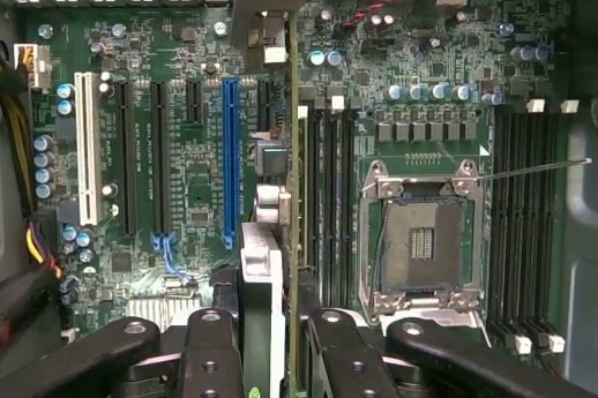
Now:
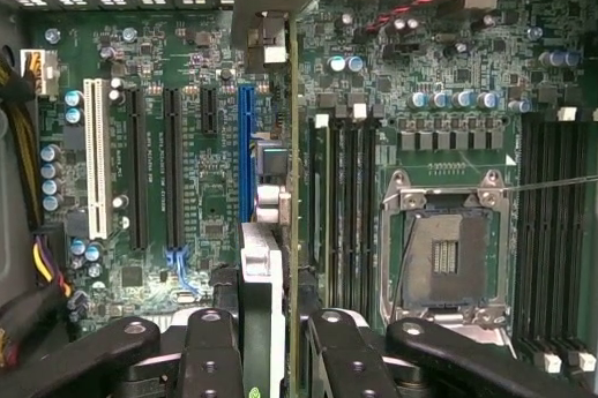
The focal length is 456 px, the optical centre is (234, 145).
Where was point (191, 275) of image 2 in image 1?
[177, 260]
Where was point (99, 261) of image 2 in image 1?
[90, 247]
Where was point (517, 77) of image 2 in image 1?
[490, 71]
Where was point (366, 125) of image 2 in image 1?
[344, 116]
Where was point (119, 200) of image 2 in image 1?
[108, 188]
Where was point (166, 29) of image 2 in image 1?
[154, 25]
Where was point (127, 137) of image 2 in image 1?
[116, 129]
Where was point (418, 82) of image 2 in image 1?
[395, 76]
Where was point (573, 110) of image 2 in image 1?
[541, 102]
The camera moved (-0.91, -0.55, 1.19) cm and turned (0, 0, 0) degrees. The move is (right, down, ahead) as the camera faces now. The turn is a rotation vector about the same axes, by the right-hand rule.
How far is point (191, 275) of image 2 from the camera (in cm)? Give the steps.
Same point in image 1: (177, 260)
Lens distortion: small
With the camera's turn undone = (177, 260) rotated by (0, 0, 0) degrees = (177, 260)
Shift in y = 260 − 275 = -15 px
Pixels from centre = 260 − 145 = 115 px
Depth = (focal length × move down − pixels from centre × move ahead) / shift = (456 × (-0.55) − 115 × 1.19) / (-15) = (-250.8 − 136.85) / (-15) = -387.65 / (-15) = 25.8 cm
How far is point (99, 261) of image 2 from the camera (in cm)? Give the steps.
Same point in image 1: (90, 247)
Lens distortion: small
With the camera's turn undone = (90, 247) rotated by (0, 0, 0) degrees = (90, 247)
Shift in y = 247 − 261 = -14 px
Pixels from centre = 247 − 145 = 102 px
Depth = (focal length × move down − pixels from centre × move ahead) / shift = (456 × (-0.55) − 102 × 1.19) / (-14) = (-250.8 − 121.38) / (-14) = -372.18 / (-14) = 26.6 cm
